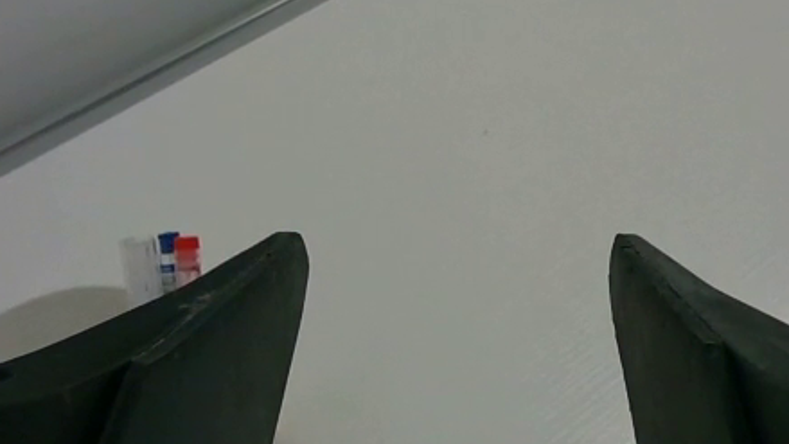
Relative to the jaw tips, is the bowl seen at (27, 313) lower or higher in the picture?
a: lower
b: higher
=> a
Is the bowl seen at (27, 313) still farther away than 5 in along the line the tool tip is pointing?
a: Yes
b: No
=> b
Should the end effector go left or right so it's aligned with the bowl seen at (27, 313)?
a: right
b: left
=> b
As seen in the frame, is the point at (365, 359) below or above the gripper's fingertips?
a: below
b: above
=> a
